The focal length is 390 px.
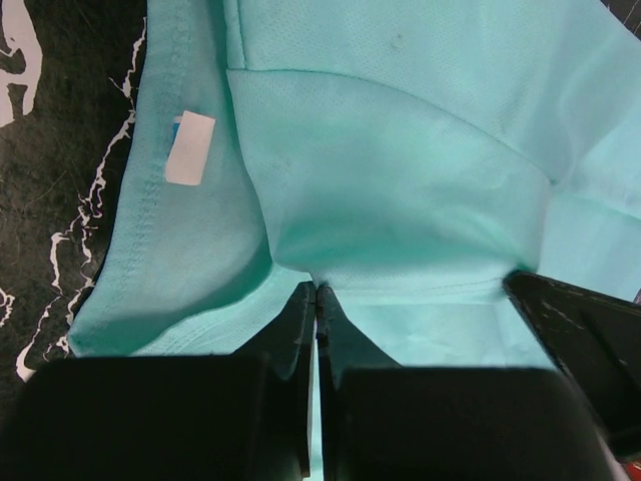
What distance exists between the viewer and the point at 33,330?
14.8 cm

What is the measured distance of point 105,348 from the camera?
16.0 cm

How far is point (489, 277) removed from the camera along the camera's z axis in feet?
0.65

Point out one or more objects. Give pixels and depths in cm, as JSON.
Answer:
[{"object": "white label", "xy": [189, 148], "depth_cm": 14.3}]

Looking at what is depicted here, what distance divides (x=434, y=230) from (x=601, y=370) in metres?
0.10

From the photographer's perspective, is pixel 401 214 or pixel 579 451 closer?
pixel 579 451

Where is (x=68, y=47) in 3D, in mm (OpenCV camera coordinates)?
(-76, -59, 116)

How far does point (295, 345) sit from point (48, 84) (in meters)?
0.11

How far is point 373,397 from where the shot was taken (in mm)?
32

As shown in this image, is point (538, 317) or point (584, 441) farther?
point (538, 317)

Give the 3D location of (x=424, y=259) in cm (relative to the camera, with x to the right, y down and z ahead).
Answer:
(4.7, 0.7, 17.9)

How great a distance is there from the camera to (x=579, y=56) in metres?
0.21

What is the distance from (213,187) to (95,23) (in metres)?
0.07

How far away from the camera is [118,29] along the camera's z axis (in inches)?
4.73

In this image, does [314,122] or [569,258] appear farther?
[569,258]

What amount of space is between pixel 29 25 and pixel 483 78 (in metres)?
0.17

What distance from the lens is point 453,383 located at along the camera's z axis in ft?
0.11

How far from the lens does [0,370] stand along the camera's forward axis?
14.8 cm
